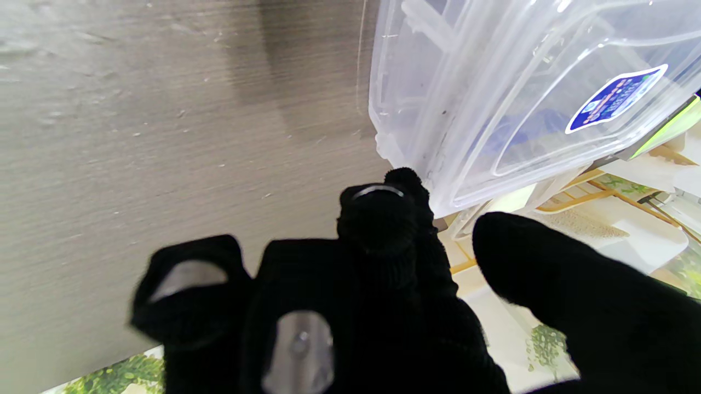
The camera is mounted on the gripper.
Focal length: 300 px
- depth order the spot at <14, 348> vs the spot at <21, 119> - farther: the spot at <14, 348>
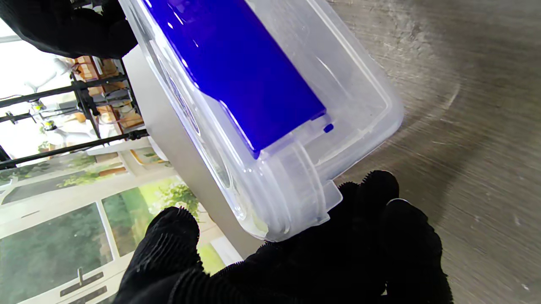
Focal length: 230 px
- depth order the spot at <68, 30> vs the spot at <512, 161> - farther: the spot at <68, 30>
